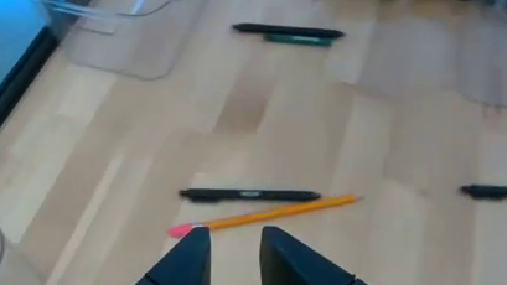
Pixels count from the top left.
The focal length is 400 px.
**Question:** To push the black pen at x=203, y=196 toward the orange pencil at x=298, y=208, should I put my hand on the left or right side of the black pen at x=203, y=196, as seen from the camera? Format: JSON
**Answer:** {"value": "left"}

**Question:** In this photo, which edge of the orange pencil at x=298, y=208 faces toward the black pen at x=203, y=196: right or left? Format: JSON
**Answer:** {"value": "left"}

